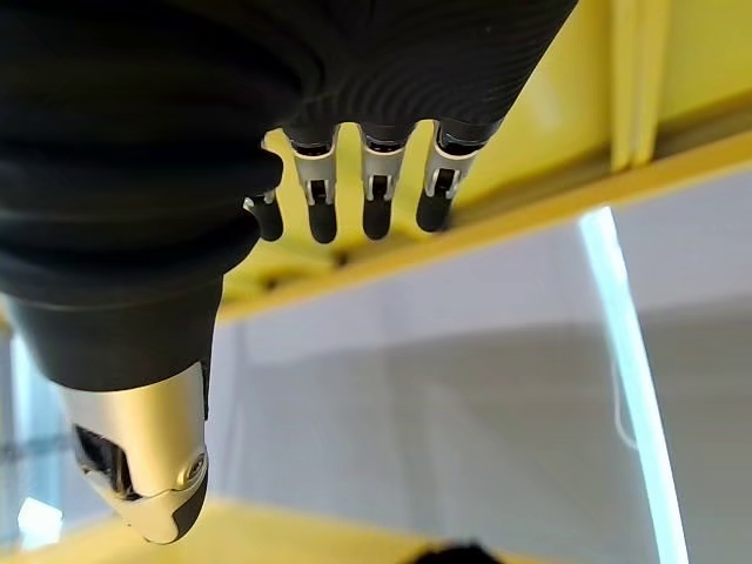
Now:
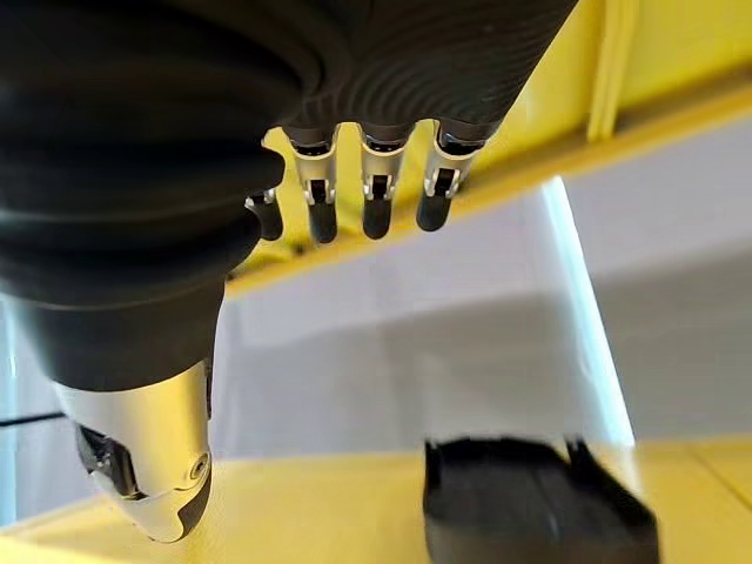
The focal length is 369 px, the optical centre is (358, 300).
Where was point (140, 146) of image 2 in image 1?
on the gripper
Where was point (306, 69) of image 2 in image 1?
on the gripper
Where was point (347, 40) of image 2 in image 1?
on the gripper
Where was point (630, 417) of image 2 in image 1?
[678, 489]
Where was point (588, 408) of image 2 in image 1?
[625, 471]
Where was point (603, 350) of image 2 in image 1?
[648, 404]
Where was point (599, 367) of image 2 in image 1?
[643, 423]
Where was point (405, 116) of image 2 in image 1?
on the gripper
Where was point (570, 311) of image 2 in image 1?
[608, 353]
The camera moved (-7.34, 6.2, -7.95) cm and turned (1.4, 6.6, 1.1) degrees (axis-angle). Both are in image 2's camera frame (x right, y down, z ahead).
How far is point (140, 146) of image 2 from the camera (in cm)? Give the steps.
Match in image 1: it moves with the camera, so can't triangulate
Depth by eye ≈ 4.8 cm
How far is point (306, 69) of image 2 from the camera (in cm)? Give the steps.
Match in image 1: it moves with the camera, so can't triangulate
Depth by eye ≈ 6.2 cm
